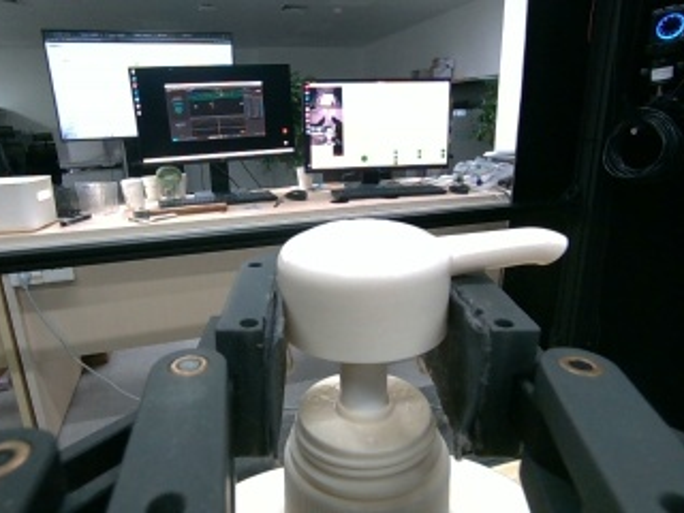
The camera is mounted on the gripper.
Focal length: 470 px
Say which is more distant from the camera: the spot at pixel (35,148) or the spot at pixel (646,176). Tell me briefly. The spot at pixel (35,148) is the more distant one.
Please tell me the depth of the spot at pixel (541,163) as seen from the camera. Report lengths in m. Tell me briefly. 1.28m or so.
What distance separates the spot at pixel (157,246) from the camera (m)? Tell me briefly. The spot at pixel (157,246) sits about 0.95m away.
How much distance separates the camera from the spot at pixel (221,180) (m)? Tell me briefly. The camera is 1.84m from the spot at pixel (221,180).
